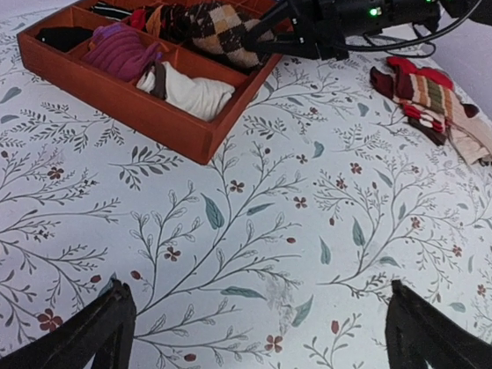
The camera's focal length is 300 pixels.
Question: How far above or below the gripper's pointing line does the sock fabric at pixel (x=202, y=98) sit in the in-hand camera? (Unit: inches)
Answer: up 0.7 inches

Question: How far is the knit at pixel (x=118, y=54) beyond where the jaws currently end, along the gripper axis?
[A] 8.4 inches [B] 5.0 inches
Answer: A

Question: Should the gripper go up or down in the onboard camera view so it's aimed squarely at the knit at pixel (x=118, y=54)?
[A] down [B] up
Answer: B

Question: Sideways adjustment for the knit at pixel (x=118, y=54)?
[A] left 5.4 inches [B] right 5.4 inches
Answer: A

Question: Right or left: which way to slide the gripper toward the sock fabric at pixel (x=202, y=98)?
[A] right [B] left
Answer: B

